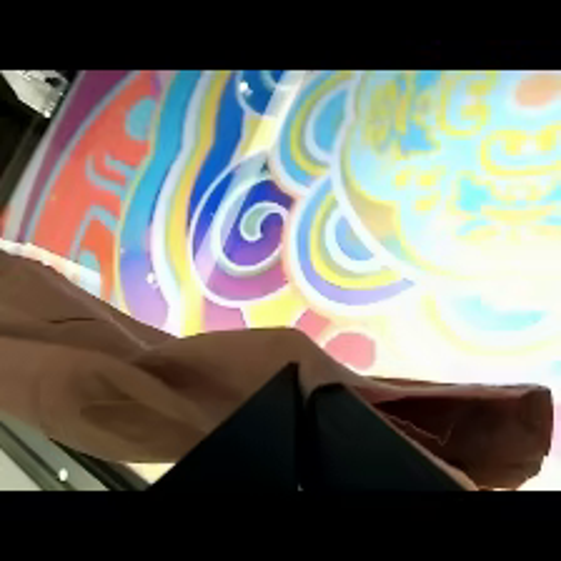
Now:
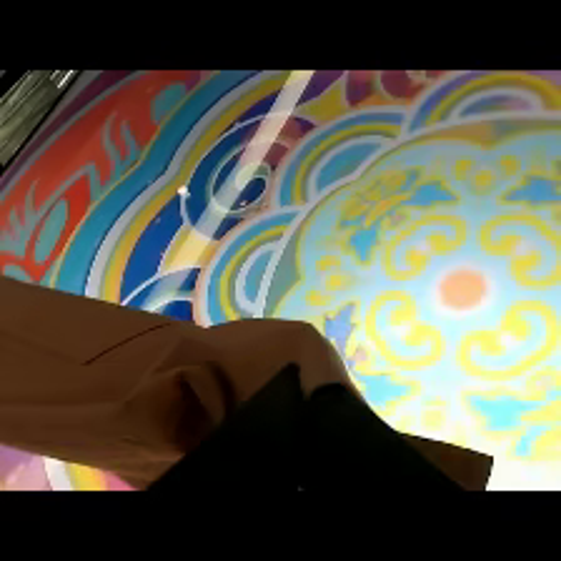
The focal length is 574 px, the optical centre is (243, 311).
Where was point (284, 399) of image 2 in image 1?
on the gripper
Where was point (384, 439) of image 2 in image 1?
on the gripper
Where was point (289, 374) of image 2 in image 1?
on the gripper
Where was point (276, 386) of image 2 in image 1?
on the gripper
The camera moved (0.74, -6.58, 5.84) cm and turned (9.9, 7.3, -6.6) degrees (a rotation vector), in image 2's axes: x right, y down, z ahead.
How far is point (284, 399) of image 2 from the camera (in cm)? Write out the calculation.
Same point in image 1: it moves with the camera, so can't triangulate
Estimated depth ~ 13.9 cm
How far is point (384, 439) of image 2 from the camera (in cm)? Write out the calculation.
Same point in image 1: it moves with the camera, so can't triangulate
Estimated depth ~ 11.7 cm
